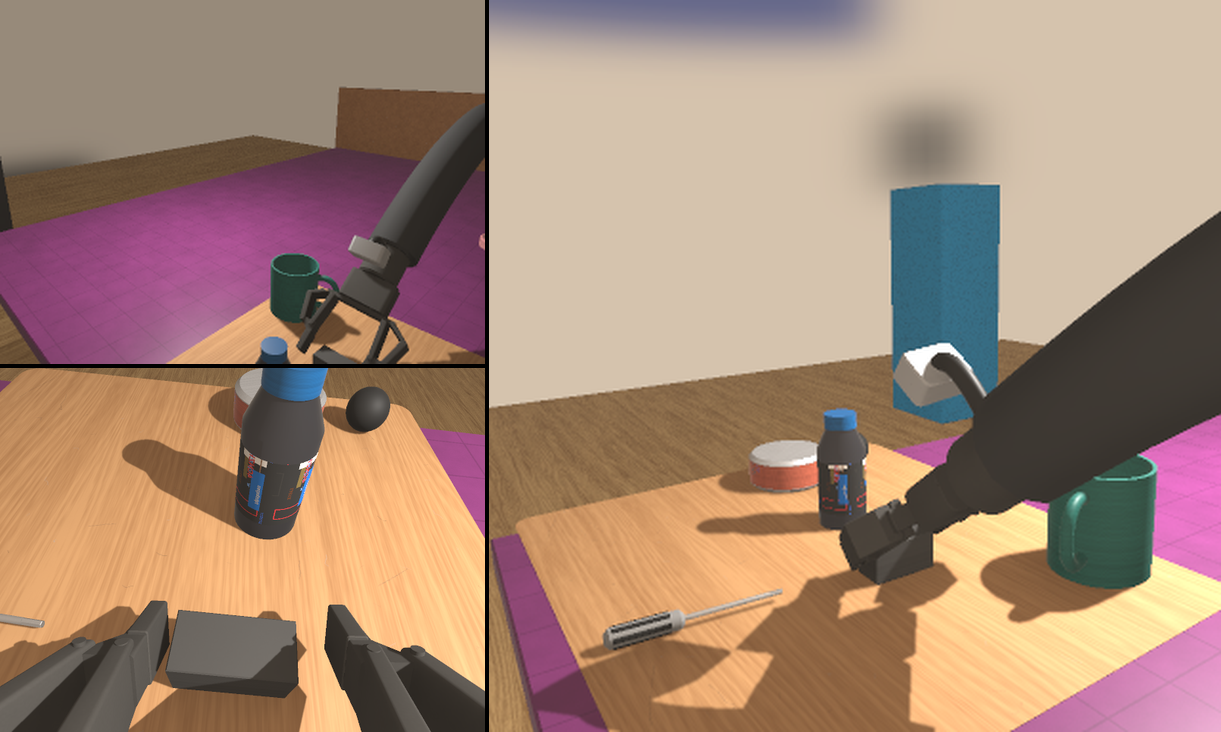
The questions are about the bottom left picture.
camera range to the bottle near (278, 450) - 15.0 cm.
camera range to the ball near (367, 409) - 27.1 cm.
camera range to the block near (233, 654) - 12.6 cm.
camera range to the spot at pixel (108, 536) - 19.7 cm.
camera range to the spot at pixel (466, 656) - 16.7 cm.
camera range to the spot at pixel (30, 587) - 17.0 cm.
